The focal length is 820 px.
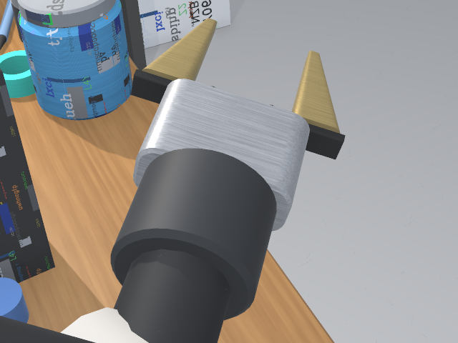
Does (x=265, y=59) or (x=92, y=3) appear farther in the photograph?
(x=265, y=59)

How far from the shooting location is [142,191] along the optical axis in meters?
0.395

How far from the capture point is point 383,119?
2.066 metres

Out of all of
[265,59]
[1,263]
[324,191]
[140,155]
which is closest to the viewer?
[140,155]

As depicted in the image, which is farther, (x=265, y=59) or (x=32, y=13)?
(x=265, y=59)

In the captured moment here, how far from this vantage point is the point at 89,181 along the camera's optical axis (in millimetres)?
633

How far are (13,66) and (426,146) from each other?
140.0 centimetres

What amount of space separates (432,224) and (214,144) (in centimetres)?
142.6

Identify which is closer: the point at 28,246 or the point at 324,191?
the point at 28,246

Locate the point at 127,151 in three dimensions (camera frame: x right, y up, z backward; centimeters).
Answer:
(-8.2, 1.6, -66.0)

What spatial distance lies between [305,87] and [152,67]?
90 millimetres

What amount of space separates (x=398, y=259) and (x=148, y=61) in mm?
992

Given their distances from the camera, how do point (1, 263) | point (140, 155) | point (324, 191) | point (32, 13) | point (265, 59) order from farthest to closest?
point (265, 59) → point (324, 191) → point (32, 13) → point (1, 263) → point (140, 155)

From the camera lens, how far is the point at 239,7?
254.6 cm

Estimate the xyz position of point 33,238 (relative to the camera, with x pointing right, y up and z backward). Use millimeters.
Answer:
(-128, -44, -537)

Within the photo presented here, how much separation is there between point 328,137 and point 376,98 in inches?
67.75

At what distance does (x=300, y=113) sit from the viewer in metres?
0.462

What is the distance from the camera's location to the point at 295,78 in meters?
2.226

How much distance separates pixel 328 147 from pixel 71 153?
269 mm

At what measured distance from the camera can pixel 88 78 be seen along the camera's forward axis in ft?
2.179

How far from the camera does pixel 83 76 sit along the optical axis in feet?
2.169

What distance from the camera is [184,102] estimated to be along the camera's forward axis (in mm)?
436

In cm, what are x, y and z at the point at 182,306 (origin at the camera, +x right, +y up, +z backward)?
(-2.0, -5.8, -35.1)
